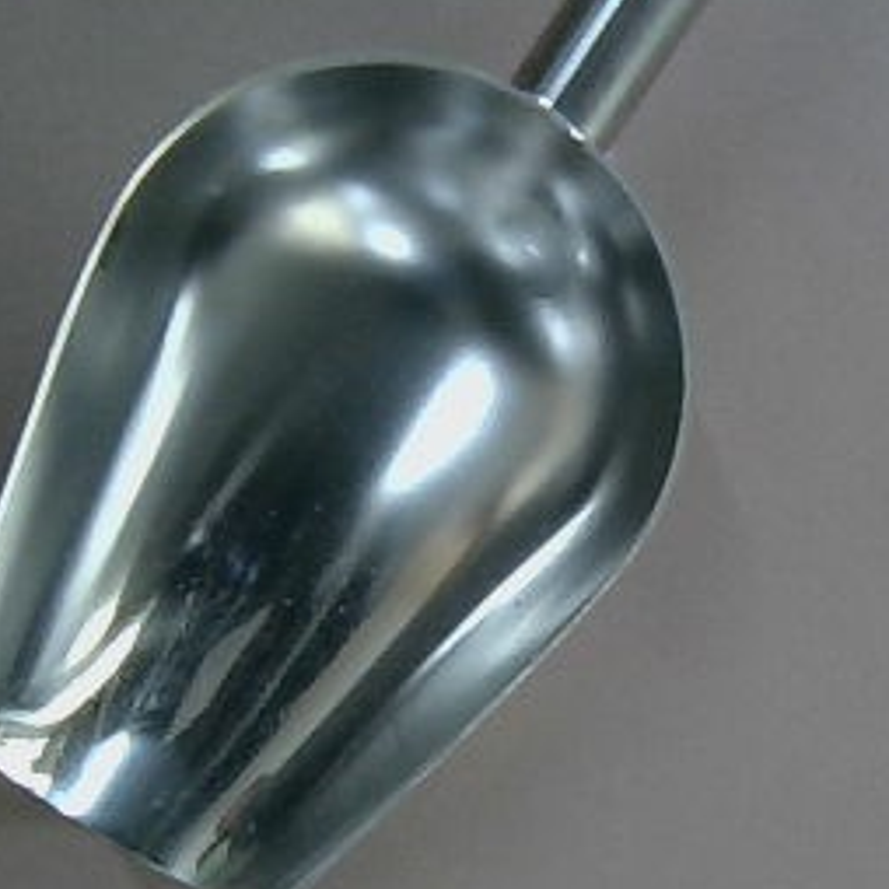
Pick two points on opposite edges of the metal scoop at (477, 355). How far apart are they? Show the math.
Actual size ≈ 9.5 cm
Endpoints: (106, 223), (680, 427)
Apparent size = √((680 - 106)² + (427 - 223)²) = 609 px
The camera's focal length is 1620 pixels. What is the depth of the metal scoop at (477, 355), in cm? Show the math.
Depth = focal length · actual size / apparent size = 1620 · 9.5 / 609 = 25.3 cm
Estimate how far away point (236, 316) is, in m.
0.260
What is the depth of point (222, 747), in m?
0.278
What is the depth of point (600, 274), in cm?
26.2
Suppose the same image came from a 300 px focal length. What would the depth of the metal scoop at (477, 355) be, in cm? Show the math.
Depth = focal length · actual size / apparent size = 300 · 9.5 / 609 = 4.7 cm
